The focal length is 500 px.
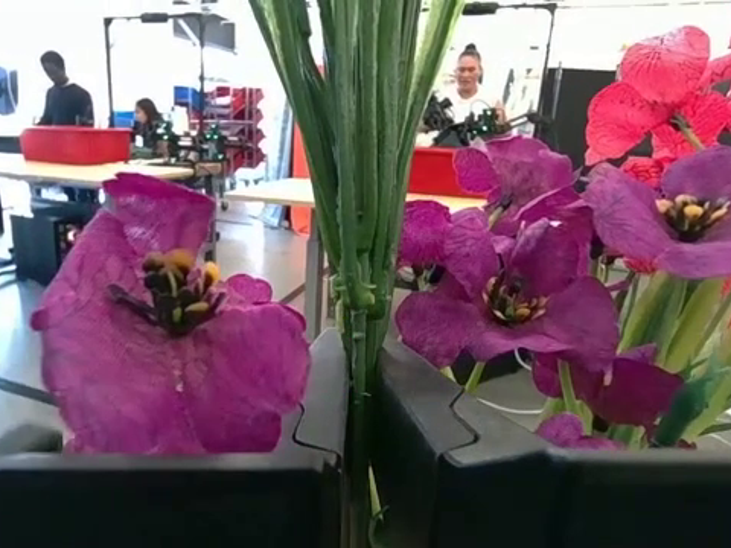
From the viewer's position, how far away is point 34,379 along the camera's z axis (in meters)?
2.045

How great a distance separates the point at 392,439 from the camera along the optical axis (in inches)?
3.20

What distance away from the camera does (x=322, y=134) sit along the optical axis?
0.086 m

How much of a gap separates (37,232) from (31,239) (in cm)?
8.7

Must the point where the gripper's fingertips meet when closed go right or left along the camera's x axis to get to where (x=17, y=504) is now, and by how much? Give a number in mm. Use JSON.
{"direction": "left", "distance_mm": 23}

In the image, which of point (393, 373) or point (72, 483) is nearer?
point (72, 483)

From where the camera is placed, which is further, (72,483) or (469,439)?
(469,439)

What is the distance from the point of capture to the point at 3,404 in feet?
6.122

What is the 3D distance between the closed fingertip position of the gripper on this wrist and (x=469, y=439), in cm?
4.9

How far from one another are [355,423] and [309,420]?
1.05 inches

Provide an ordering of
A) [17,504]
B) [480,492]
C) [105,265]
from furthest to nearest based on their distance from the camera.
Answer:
[105,265] > [480,492] > [17,504]

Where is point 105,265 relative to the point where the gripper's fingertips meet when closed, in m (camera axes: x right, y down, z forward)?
(-0.041, -0.019, -0.034)

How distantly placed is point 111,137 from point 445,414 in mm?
3166

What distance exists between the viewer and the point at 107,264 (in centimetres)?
7.6

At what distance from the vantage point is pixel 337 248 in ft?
0.299

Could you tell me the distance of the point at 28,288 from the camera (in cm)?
298.7

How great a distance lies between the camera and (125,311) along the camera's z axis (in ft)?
0.250

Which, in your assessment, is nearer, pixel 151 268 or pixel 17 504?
pixel 17 504

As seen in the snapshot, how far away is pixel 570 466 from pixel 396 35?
71 mm

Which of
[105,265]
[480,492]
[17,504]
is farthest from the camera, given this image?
[105,265]

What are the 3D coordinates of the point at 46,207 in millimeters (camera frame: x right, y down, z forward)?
(-2122, -441, 3081)

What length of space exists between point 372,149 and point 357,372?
0.040 meters

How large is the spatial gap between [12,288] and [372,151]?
367.4 centimetres

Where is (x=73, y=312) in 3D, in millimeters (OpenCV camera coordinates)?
(-46, 6, 74)

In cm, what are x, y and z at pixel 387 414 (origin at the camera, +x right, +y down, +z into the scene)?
(0.3, 2.3, 8.3)

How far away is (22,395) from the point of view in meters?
1.932
